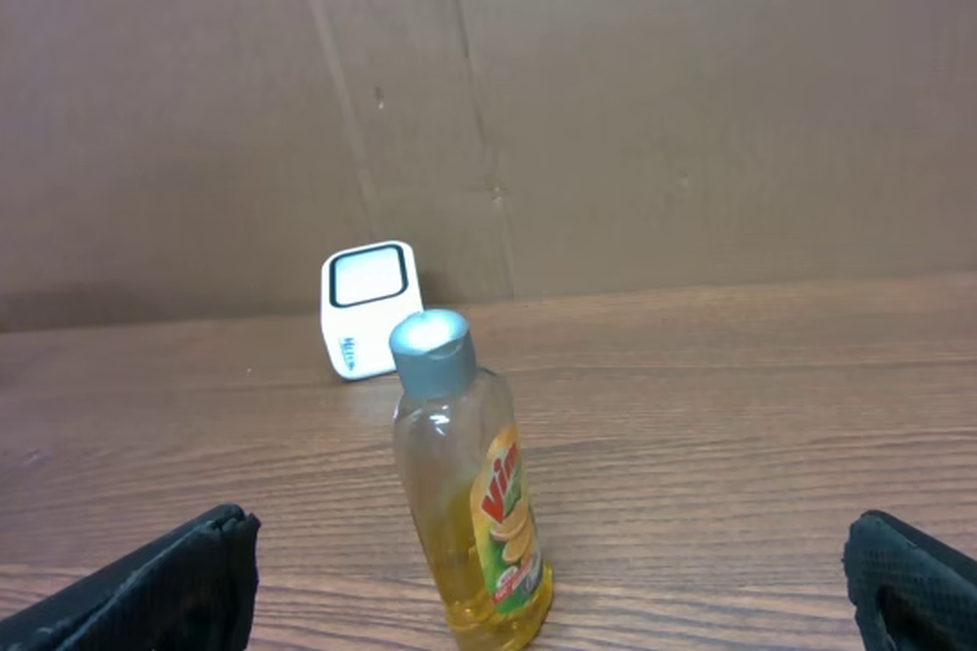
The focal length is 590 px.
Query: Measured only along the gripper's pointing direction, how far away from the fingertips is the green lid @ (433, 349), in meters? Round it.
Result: About 0.12 meters.
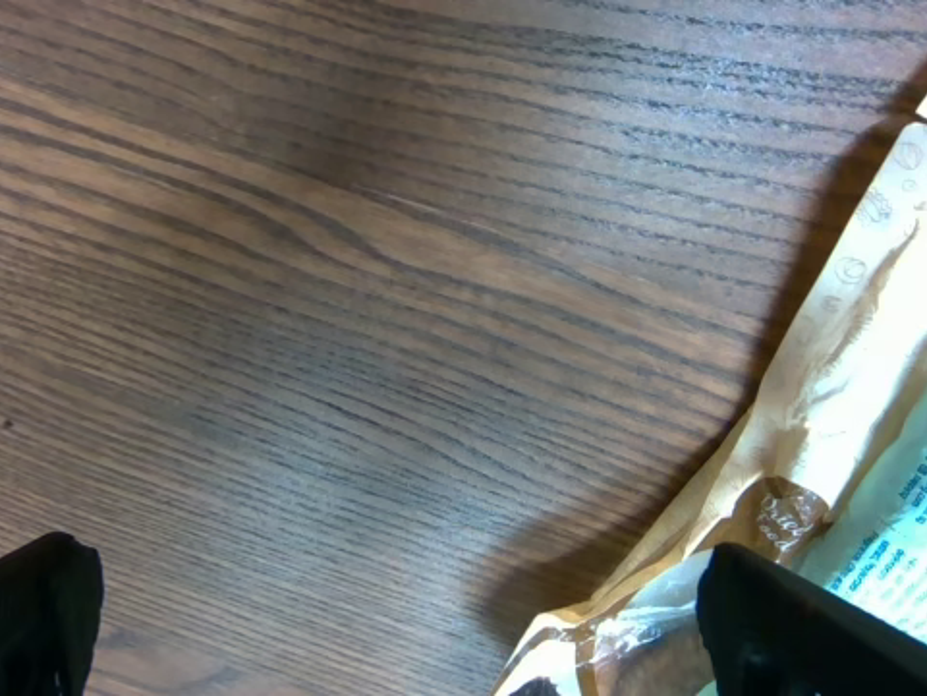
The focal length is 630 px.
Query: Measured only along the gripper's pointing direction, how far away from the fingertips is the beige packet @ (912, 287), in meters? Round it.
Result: About 0.05 meters.
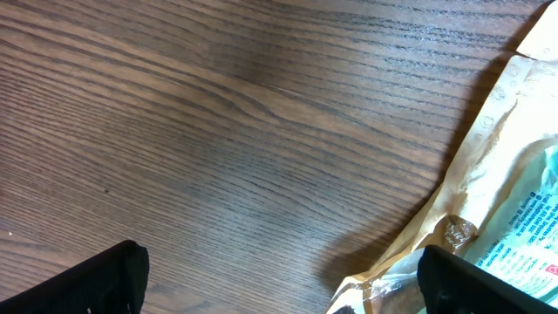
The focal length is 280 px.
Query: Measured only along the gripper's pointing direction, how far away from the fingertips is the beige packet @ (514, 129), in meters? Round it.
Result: About 0.05 meters.
